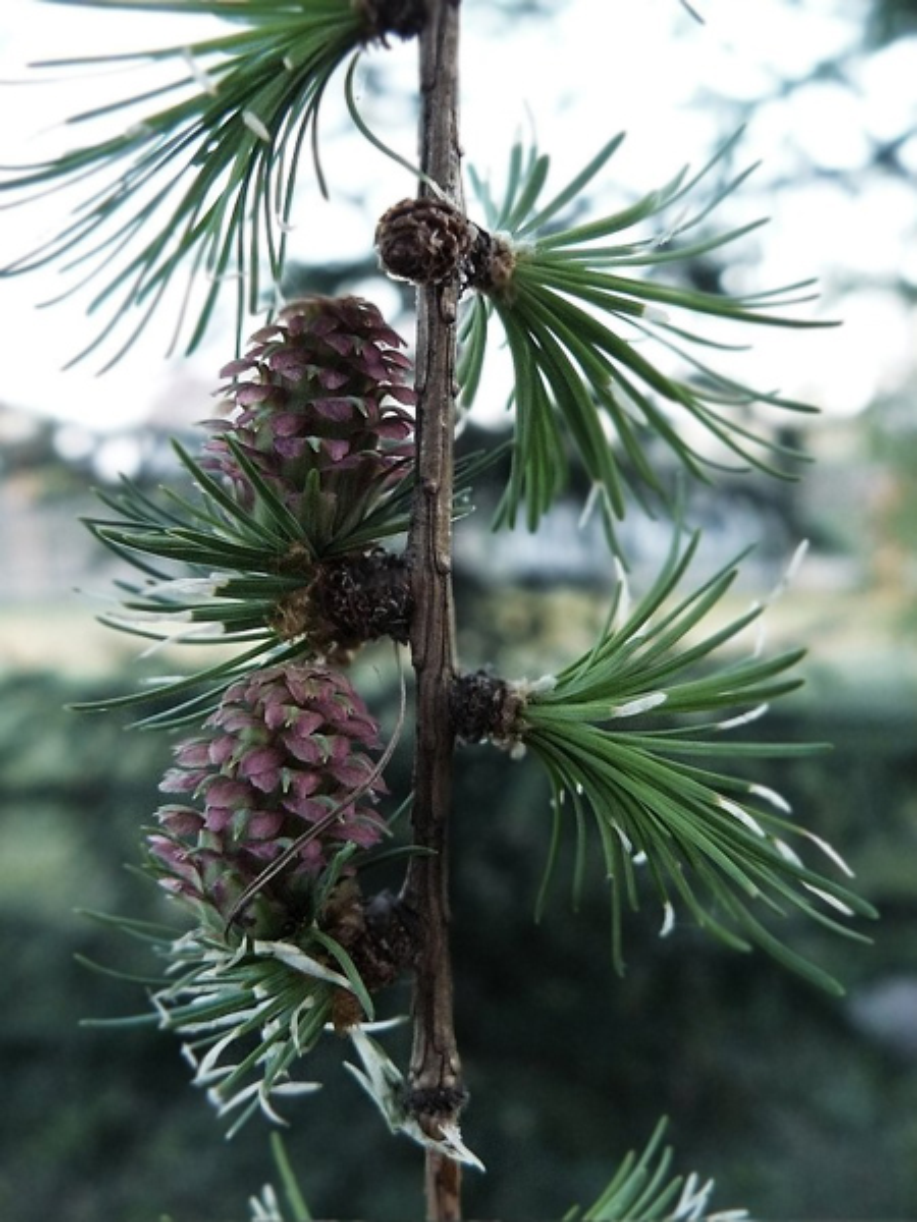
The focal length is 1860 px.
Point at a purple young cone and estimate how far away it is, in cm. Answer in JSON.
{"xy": [267, 793], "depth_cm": 14.7}
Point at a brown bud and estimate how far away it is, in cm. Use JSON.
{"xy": [424, 241], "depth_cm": 14.6}
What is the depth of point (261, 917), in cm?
14.9
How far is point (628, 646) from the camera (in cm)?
15.9
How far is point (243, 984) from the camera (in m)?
0.15
